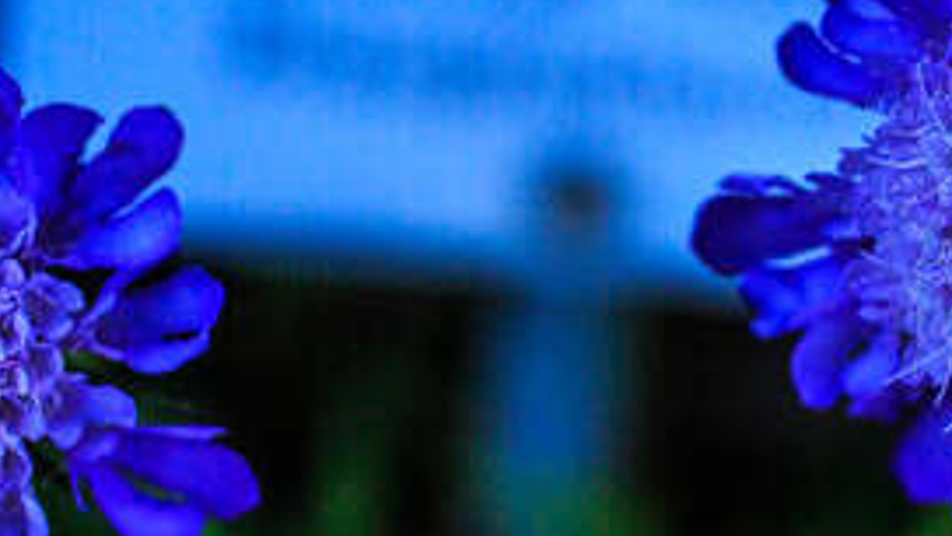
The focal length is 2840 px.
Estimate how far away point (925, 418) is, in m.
0.209
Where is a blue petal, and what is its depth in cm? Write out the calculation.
Location: (187, 467)
Edges: (106, 436), (257, 495)
Apparent size = √((257 − 106)² + (495 − 436)²) = 162 px
Real size ≈ 1.1 cm
Distance = focal length × real size / apparent size = 2840 × 1.1 / 162 = 19.3 cm
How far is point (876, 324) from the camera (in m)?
0.210
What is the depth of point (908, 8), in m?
0.205
